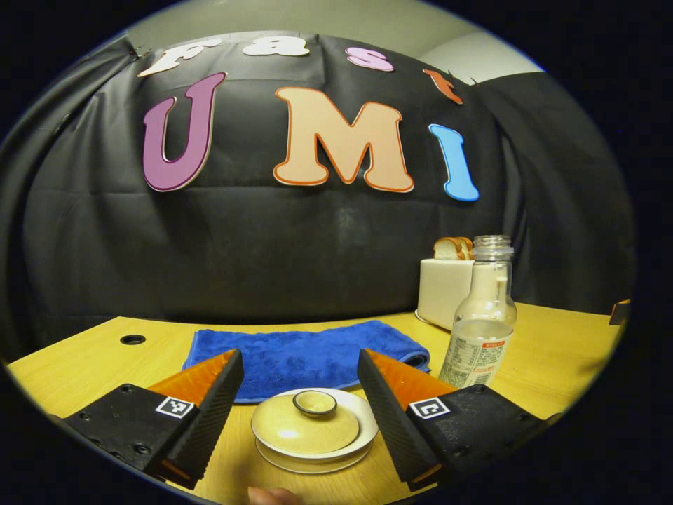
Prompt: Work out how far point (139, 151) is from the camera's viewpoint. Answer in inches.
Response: Looks like 13.2 in.

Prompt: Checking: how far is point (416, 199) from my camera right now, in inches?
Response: About 21.0 in.

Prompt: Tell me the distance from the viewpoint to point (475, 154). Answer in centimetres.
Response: Its depth is about 61.6 cm.

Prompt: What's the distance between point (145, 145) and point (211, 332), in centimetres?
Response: 52.1 cm

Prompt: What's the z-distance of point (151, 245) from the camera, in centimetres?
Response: Its depth is about 36.6 cm.

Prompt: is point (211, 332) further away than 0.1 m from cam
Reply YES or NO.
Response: YES.

